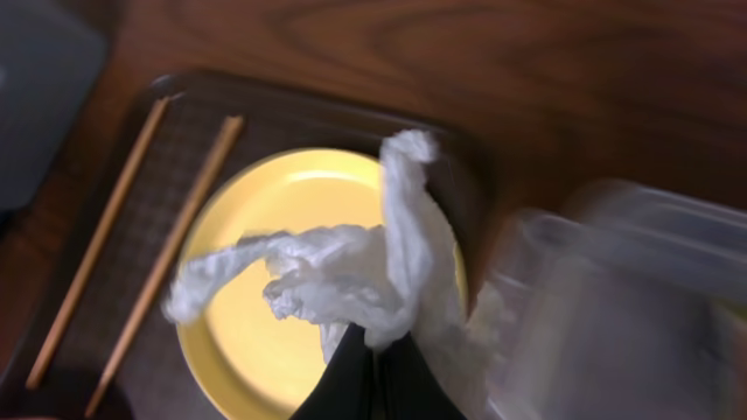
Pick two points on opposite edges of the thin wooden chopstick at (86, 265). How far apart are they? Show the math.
Actual span: about 24.3 cm
Endpoints: (30, 388), (162, 99)
Span in the image = sqrt((162 - 30)^2 + (388 - 99)^2) = 318 px
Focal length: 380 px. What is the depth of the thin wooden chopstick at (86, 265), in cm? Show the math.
Distance = focal length * actual span / span in the image = 380 * 24.3 / 318 = 29.0 cm
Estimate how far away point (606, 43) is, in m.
0.262
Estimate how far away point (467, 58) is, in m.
0.278
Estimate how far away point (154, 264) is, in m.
0.285
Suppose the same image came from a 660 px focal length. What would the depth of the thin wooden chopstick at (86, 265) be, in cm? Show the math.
Distance = focal length * actual span / span in the image = 660 * 24.3 / 318 = 50.4 cm
